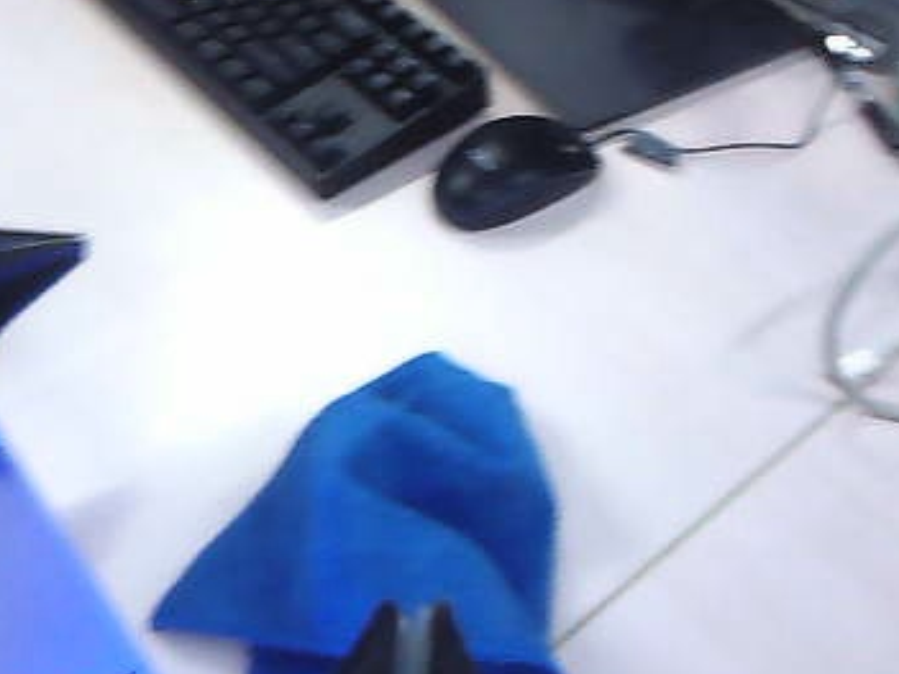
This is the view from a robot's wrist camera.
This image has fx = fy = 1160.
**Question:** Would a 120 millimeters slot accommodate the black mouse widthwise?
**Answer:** yes

